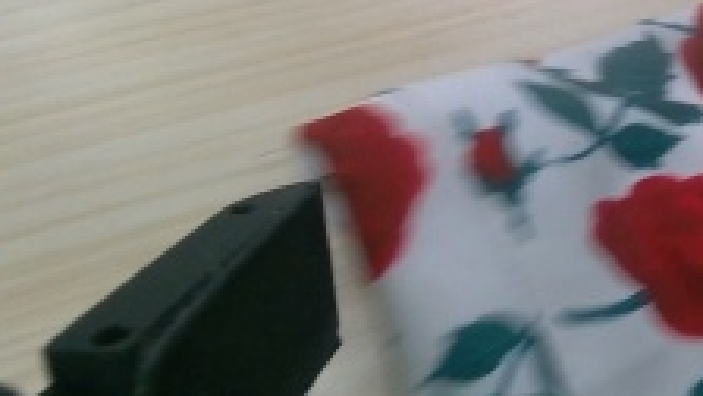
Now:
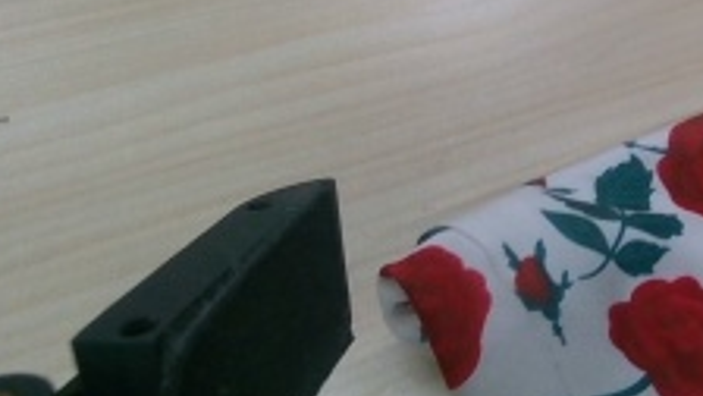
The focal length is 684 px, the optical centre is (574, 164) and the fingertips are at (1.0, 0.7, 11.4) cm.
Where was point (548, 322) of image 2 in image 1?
[508, 210]
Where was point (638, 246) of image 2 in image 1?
[642, 131]
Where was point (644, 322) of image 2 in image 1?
[643, 224]
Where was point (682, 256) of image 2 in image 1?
[701, 150]
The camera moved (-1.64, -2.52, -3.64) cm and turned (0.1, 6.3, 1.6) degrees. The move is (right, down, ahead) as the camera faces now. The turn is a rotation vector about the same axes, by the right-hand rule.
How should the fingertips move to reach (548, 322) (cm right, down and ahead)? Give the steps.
In image 1: (508, 210)
Lens distortion: small
Corrected for the turn = (508, 210) rotated by (-0.1, -6.3, -1.6) degrees = (432, 215)
Shift in x = 432 - 548 = -116 px
Pixels from centre = 432 - 574 = -142 px
Depth = (focal length * move right - pixels from centre * move ahead) / shift = (684 * (-1.64) - (-142) * (-3.64)) / (-116) = (-1121.76 - 516.88) / (-116) = -1638.64 / (-116) = 14.1 cm
Right of the camera = (x - centre x) * depth / focal length = (548 - 574) * 14.1 / 684 = -0.5 cm
Down from the camera = (y - centre y) * depth / focal length = (322 - 164) * 14.1 / 684 = 3.3 cm
Offset = (right, down, depth) - fingertips = (-0.5, 3.3, 14.1) - (1.0, 0.7, 11.4) = (-1.5, 2.6, 2.7) cm
Between the fingers? no
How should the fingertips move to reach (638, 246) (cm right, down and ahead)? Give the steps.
In image 1: (642, 131)
Lens distortion: small
Corrected for the turn = (642, 131) rotated by (-0.1, -6.3, -1.6) degrees = (566, 132)
Shift in y = 132 - 246 = -114 px
Pixels from centre = 132 - 164 = -32 px
Depth = (focal length * move down - pixels from centre * move ahead) / shift = (684 * (-2.52) - (-32) * (-3.64)) / (-114) = (-1723.68 - 116.48) / (-114) = -1840.16 / (-114) = 16.1 cm
Right of the camera = (x - centre x) * depth / focal length = (638 - 574) * 16.1 / 684 = 1.5 cm
Down from the camera = (y - centre y) * depth / focal length = (246 - 164) * 16.1 / 684 = 1.9 cm
Offset = (right, down, depth) - fingertips = (1.5, 1.9, 16.1) - (1.0, 0.7, 11.4) = (0.5, 1.2, 4.7) cm
Between the fingers? no
